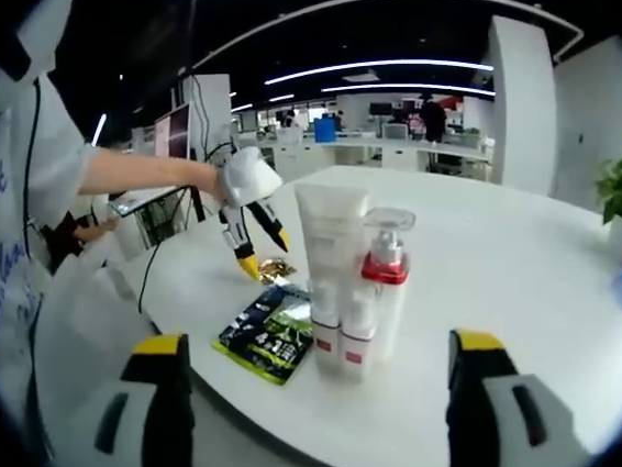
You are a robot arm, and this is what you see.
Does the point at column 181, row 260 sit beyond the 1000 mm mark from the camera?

no

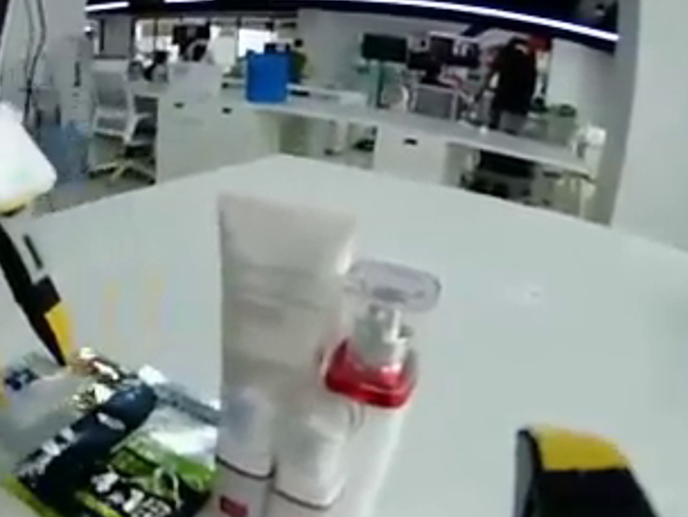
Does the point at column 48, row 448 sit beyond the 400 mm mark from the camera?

no

